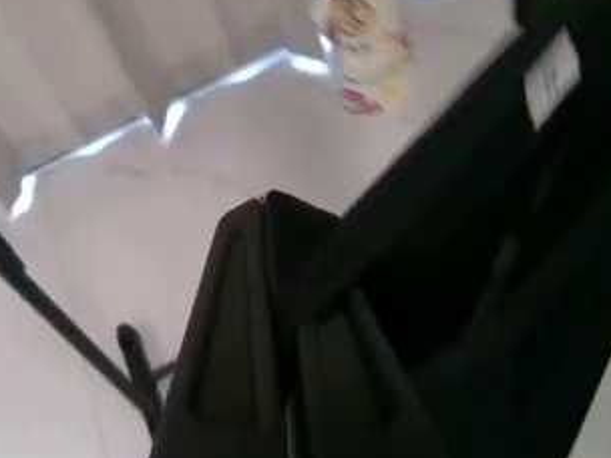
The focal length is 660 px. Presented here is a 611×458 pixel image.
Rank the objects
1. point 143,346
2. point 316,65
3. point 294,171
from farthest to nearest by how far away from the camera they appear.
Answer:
point 316,65 > point 294,171 > point 143,346

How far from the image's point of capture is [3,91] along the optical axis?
1.369 m

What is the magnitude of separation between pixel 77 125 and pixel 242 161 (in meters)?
0.431

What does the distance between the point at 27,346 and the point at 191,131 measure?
2.004ft

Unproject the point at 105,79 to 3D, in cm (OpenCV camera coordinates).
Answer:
(-46.5, -34.9, 147.3)

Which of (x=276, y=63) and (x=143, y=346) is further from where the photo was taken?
(x=276, y=63)

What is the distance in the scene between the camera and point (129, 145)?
1524 millimetres

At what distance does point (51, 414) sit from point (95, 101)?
742mm

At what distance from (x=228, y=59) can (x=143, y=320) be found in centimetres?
70.6

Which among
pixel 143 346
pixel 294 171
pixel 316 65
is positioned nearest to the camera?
pixel 143 346

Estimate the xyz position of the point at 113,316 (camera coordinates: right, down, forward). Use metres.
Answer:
(-0.375, 0.171, 1.233)

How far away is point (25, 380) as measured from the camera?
1.177 meters

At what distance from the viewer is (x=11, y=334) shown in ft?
4.099

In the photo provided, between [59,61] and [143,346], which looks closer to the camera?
[143,346]

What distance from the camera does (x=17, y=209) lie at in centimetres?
146.3

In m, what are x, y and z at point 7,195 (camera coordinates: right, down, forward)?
(-0.707, -0.079, 1.466)

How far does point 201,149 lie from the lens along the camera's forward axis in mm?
1466

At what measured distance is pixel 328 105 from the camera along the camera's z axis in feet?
4.828

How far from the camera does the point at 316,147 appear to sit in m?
1.400

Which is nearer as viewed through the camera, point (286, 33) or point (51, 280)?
point (51, 280)

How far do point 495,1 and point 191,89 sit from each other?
2.398 ft

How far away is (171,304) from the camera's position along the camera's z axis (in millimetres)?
1222

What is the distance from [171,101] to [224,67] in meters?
0.153
